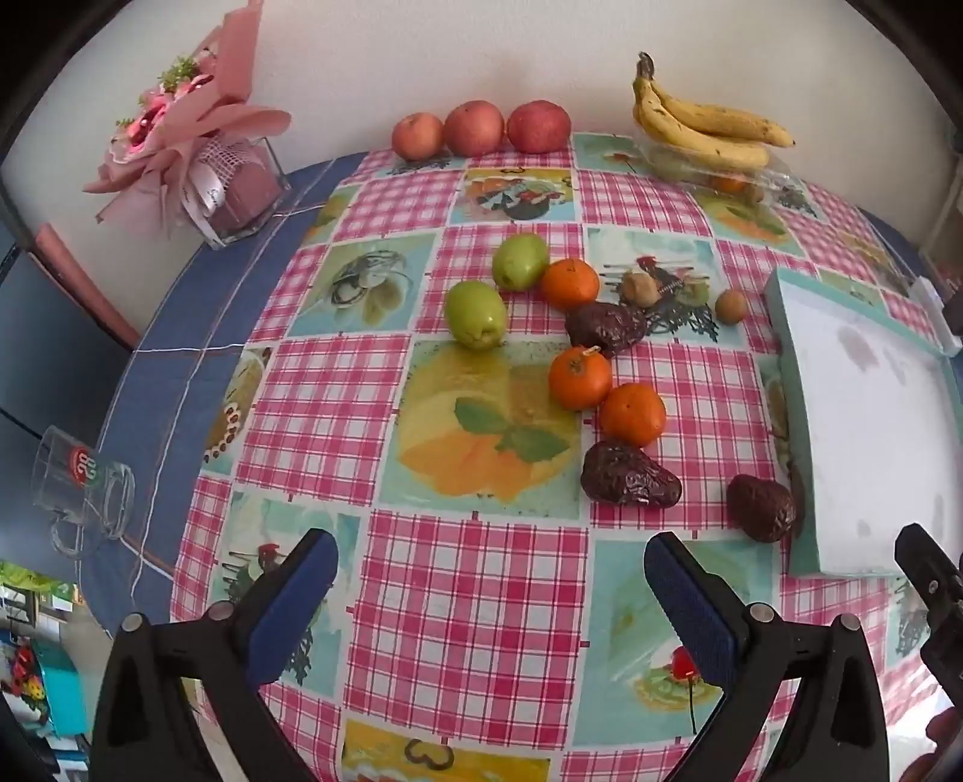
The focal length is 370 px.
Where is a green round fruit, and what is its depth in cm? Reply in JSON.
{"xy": [476, 316], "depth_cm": 21.3}
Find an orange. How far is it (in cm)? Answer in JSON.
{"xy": [633, 411], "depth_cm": 17.7}
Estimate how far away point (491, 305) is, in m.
0.215
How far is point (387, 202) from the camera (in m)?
0.329
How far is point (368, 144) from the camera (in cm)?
41.9
